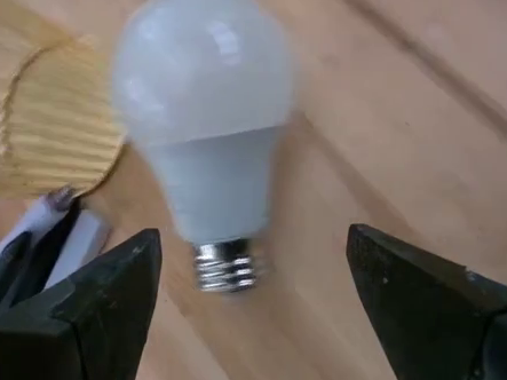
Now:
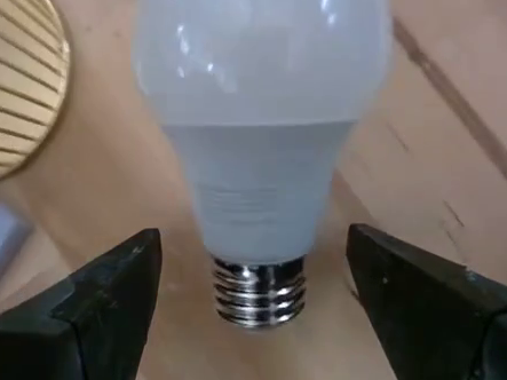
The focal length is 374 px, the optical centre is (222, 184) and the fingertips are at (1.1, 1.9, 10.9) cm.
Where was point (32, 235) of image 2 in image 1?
[113, 233]
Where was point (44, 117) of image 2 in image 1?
[115, 143]
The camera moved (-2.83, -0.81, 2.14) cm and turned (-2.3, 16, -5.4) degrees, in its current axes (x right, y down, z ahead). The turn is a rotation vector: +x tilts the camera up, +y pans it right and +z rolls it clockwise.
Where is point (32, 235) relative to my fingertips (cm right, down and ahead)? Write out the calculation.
In image 1: (113, 233)
Lens distortion: small
With the camera's turn undone = (113, 233) rotated by (2.3, -16, 5.4) degrees = (-17, 206)
Disparity in x = -17 - 32 = -49 px
Pixels from centre = -17 - 222 = -239 px
Depth = (focal length · move right - pixels from centre · move ahead) / disparity = (374 · (-2.83) - (-239) · 2.14) / (-49) = (-1058.42 - (-511.46)) / (-49) = -546.96 / (-49) = 11.2 cm
Right of the camera = (x - centre x) · depth / focal length = (32 - 222) · 11.2 / 374 = -5.7 cm
Down from the camera = (y - centre y) · depth / focal length = (235 - 184) · 11.2 / 374 = 1.5 cm
Offset = (right, down, depth) - fingertips = (-5.7, 1.5, 11.2) - (1.1, 1.9, 10.9) = (-6.8, -0.4, 0.3) cm
If I closed now, would that point be between the fingertips? no
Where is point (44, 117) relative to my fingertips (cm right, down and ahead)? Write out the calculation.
In image 1: (115, 143)
Lens distortion: small
With the camera's turn undone = (115, 143) rotated by (2.3, -16, 5.4) degrees = (-6, 105)
Disparity in x = -6 - 44 = -50 px
Pixels from centre = -6 - 222 = -228 px
Depth = (focal length · move right - pixels from centre · move ahead) / disparity = (374 · (-2.83) - (-228) · 2.14) / (-50) = (-1058.42 - (-487.92)) / (-50) = -570.5 / (-50) = 11.4 cm
Right of the camera = (x - centre x) · depth / focal length = (44 - 222) · 11.4 / 374 = -5.4 cm
Down from the camera = (y - centre y) · depth / focal length = (117 - 184) · 11.4 / 374 = -2.0 cm
Offset = (right, down, depth) - fingertips = (-5.4, -2.0, 11.4) - (1.1, 1.9, 10.9) = (-6.5, -3.9, 0.5) cm
If I closed now, would that point be between the fingertips? no
